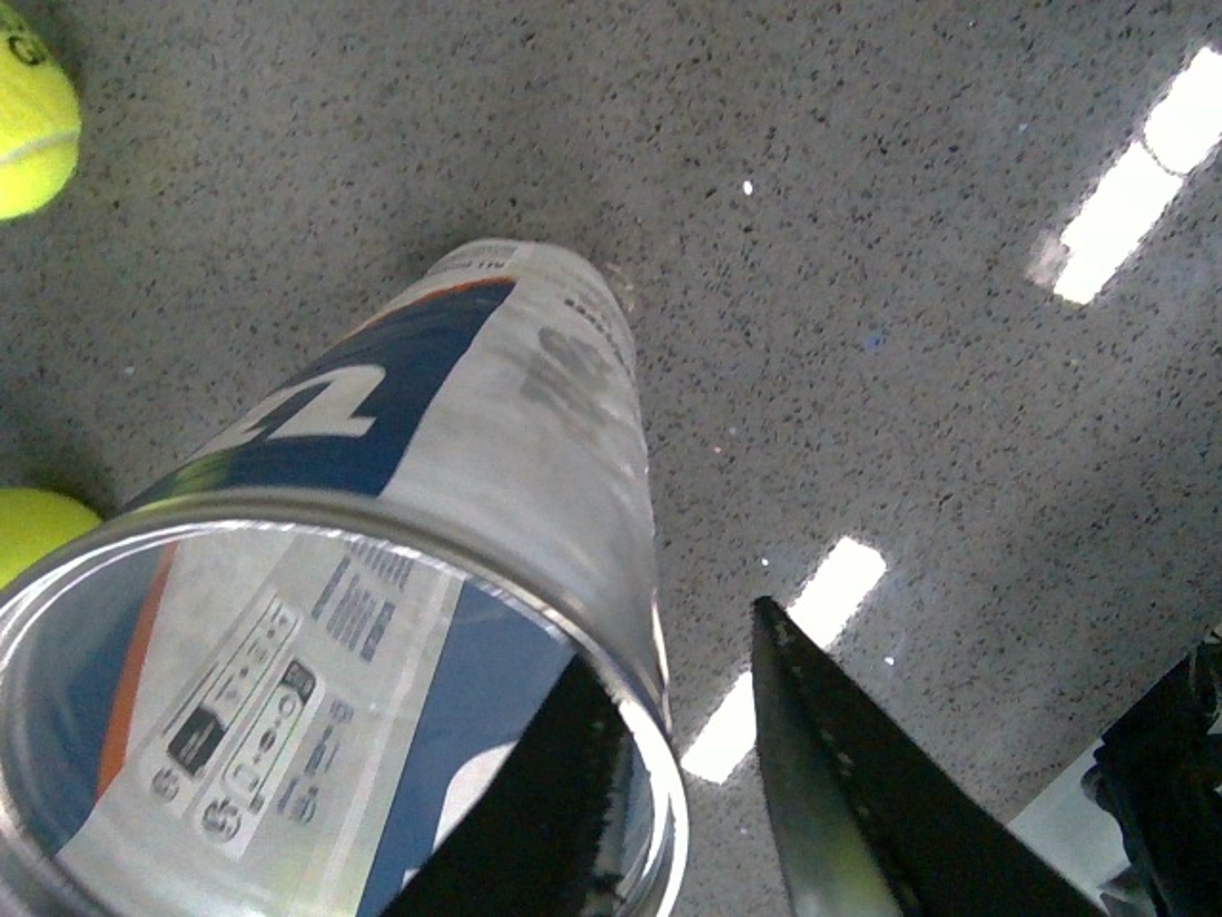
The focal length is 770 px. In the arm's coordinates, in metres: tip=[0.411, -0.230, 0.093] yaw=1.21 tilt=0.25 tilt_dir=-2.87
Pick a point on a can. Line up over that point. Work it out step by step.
Can: at (270, 679)
Going straight down, the gripper lands at: (676, 629)
Error right in the image ~ -0.076 m
Error up in the image ~ -0.031 m
Image right, in the arm's axes = (cos(yaw), sin(yaw)) = (cos(1.21), sin(1.21)) = (0.353, 0.936)
Image up, in the arm's axes = (-sin(yaw), cos(yaw)) = (-0.936, 0.353)
Move = error right * image right + error up * image up = -0.076 * (0.353, 0.936) + (-0.031) * (-0.936, 0.353) = (0.002, -0.082) m
New position = tip + move = (0.411, -0.230) + (0.002, -0.082) = (0.413, -0.312) m
Length of the move = sqrt(0.002**2 + (-0.082)**2) = 0.082 m
Lined up to begin with (within 0.02 m)? 0.082 >= 0.02, so no
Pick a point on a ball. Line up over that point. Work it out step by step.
Ball: at (41, 109)
Going straight down, the gripper lands at: (676, 629)
Error right in the image ~ -0.195 m
Error up in the image ~ 0.078 m
Image right, in the arm's axes = (cos(yaw), sin(yaw)) = (cos(1.21), sin(1.21)) = (0.353, 0.936)
Image up, in the arm's axes = (-sin(yaw), cos(yaw)) = (-0.936, 0.353)
Move = error right * image right + error up * image up = -0.195 * (0.353, 0.936) + 0.078 * (-0.936, 0.353) = (-0.142, -0.155) m
New position = tip + move = (0.411, -0.230) + (-0.142, -0.155) = (0.269, -0.385) m
Length of the move = sqrt((-0.142)**2 + (-0.155)**2) = 0.210 m
Lined up to begin with (within 0.02 m)? 0.210 >= 0.02, so no
